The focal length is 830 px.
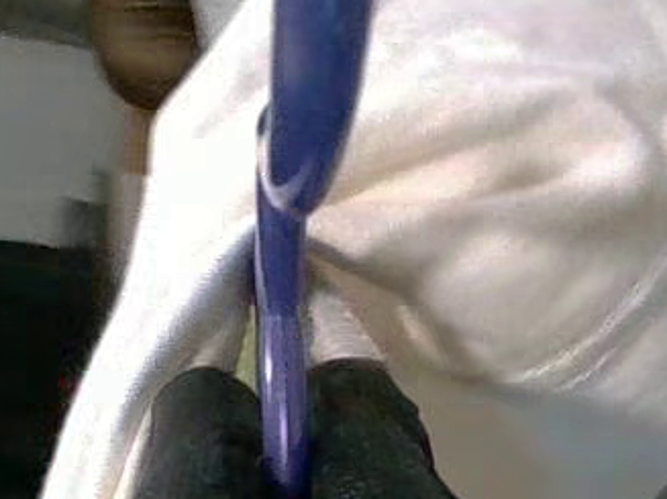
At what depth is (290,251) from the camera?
0.079 metres

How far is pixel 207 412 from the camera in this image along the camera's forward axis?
7.8 centimetres

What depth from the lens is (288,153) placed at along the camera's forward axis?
0.070 m

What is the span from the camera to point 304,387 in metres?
0.079

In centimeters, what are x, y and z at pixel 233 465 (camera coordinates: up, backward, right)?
(-1.9, -7.0, -0.9)

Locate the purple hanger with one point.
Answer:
(298,153)

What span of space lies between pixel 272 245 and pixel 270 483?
0.022m

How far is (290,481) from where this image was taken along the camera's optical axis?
0.237 feet

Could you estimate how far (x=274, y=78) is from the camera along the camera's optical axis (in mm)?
69

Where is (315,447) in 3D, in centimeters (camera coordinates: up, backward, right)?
(-1.8, -7.6, -0.2)

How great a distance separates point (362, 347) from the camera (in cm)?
9.4

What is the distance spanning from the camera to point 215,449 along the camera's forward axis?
0.236 feet
